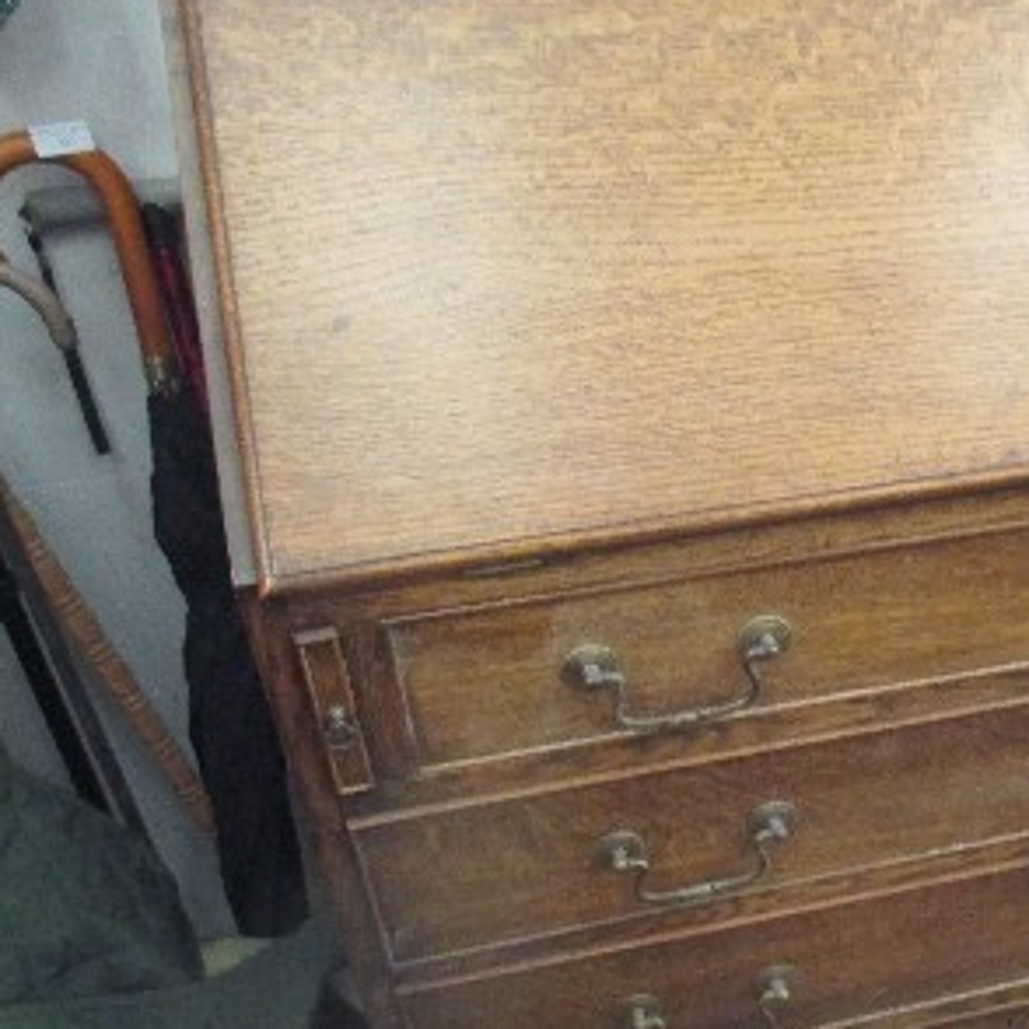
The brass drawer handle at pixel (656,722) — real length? around 0.13 meters
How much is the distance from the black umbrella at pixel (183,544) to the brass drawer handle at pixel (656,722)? Roughly 0.55 meters.
